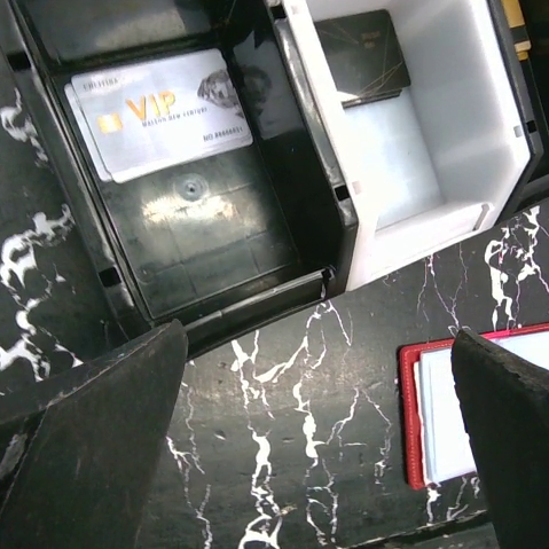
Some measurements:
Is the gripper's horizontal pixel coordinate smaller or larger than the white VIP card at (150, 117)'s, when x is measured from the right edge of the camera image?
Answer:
smaller
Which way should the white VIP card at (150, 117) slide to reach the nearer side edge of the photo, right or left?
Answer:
left
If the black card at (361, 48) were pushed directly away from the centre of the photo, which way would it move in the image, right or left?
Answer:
right
